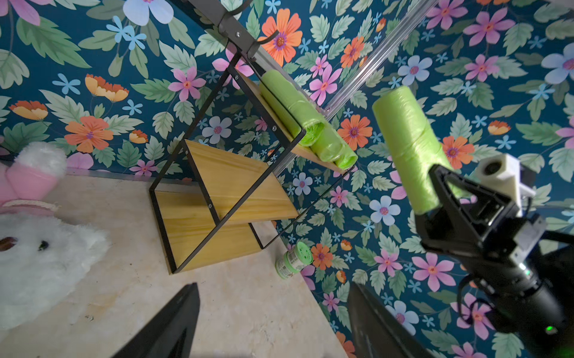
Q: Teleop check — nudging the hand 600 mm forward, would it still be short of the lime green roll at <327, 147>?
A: no
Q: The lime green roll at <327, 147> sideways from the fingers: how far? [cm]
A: 8.5 cm to the right
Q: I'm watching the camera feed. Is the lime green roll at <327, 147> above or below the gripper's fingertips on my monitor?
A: above
